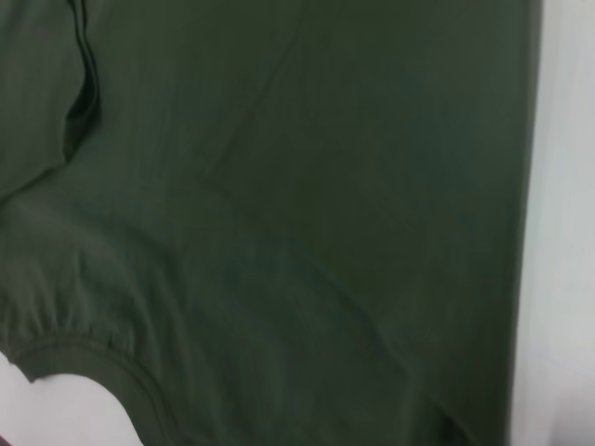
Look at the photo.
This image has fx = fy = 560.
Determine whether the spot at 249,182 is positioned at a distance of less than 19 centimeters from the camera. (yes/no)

No

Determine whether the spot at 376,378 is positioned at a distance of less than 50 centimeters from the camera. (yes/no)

Yes

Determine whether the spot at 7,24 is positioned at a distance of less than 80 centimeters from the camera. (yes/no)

Yes

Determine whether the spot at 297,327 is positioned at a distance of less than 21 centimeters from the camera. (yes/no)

No

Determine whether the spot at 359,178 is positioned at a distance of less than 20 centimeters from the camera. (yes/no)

No

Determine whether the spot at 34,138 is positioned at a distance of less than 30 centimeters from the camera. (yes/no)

No

